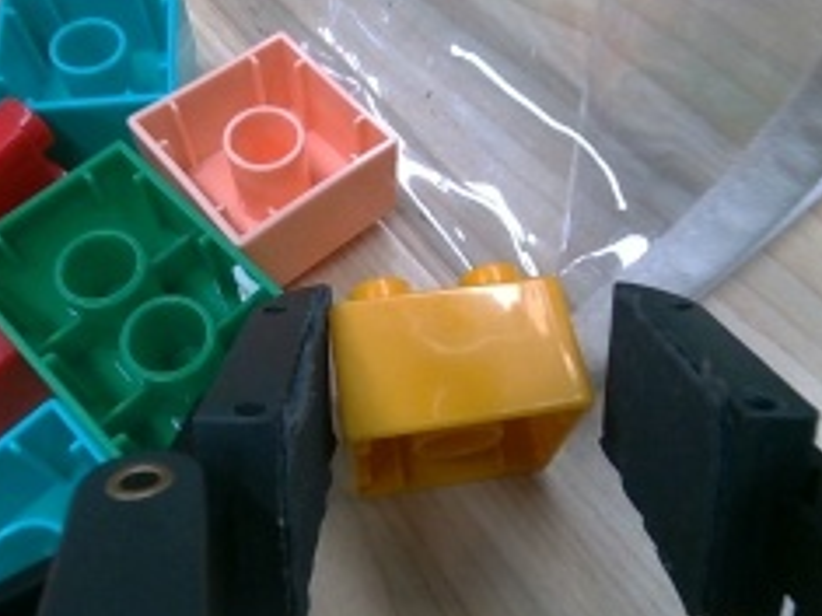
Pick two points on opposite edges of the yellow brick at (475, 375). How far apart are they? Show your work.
Actual size ≈ 2.8 cm
Endpoints: (339, 393), (582, 362)
Size in the image = √((582 − 339)² + (393 − 362)²) = 245 px
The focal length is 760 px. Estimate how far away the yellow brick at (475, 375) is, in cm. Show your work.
Distance from the camera = focal length × actual size / size in the image = 760 × 2.8 / 245 = 8.7 cm
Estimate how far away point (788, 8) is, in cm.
17.4
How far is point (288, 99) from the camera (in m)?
0.135
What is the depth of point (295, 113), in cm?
13.5
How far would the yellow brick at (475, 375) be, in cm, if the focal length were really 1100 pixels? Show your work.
Distance from the camera = focal length × actual size / size in the image = 1100 × 2.8 / 245 = 12.6 cm
